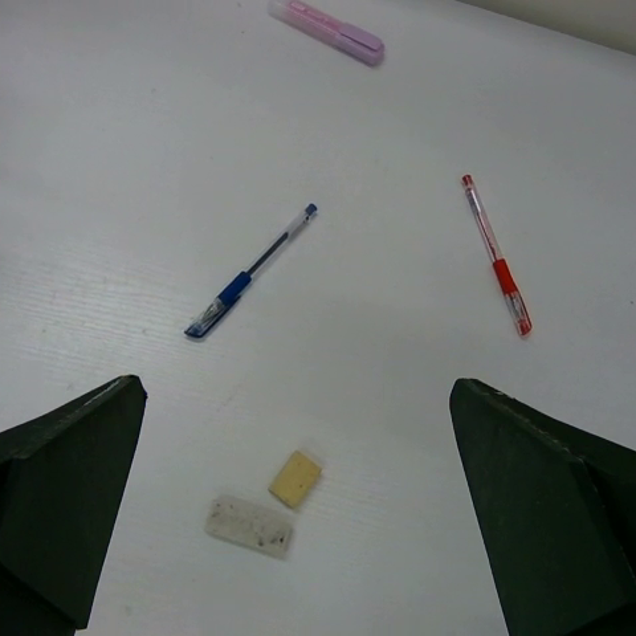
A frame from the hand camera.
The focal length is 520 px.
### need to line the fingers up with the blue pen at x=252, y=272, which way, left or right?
Left

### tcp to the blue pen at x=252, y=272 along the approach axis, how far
Approximately 20.6 centimeters

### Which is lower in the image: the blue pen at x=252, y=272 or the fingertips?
The fingertips

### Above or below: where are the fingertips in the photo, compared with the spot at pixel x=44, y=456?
Above

